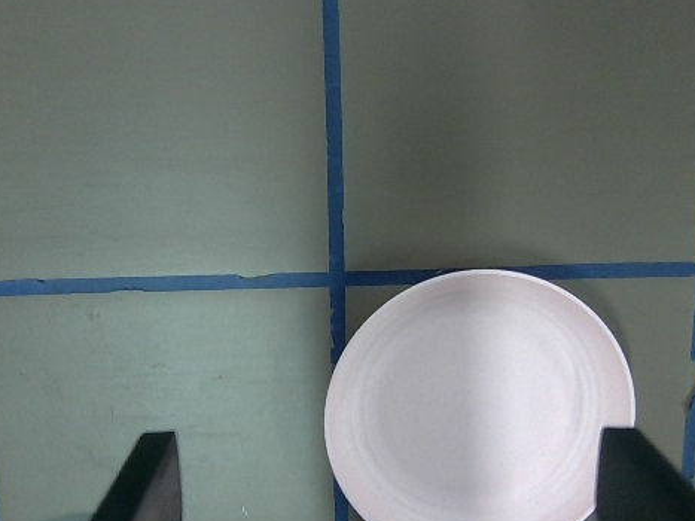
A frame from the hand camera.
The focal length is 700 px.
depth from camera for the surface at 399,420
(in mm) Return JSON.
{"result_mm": 462}
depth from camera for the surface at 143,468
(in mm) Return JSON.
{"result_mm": 125}
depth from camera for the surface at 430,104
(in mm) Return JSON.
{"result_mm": 434}
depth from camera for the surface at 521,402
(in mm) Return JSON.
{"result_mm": 464}
